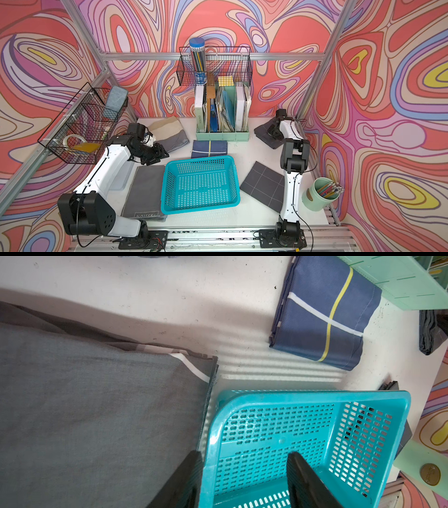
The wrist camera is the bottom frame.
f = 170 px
Prompt: Which way must you shift to be aligned with the grey cloth at (91,413): left or right?
Response: left

Prompt: How far is the grey cloth at (91,413) beyond where the jaws currently end, along the gripper axis? Use inches. Just the number.
Response: 2.7

